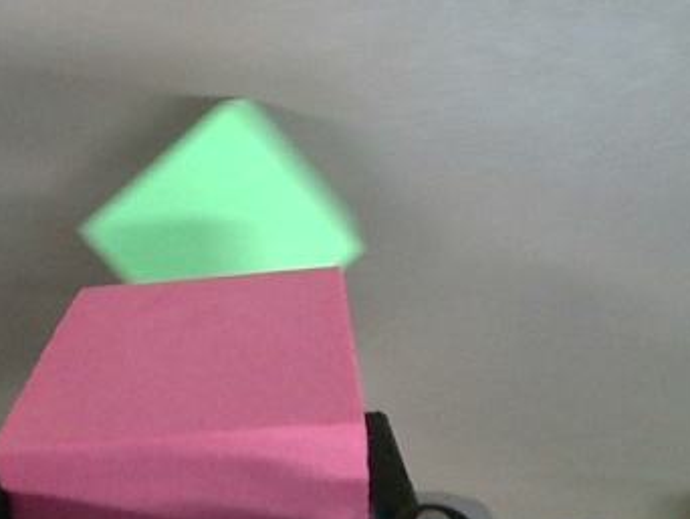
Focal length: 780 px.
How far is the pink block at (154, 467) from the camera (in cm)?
12.5
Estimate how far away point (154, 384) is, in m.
0.130
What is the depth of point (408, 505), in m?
0.120
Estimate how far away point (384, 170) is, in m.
0.288
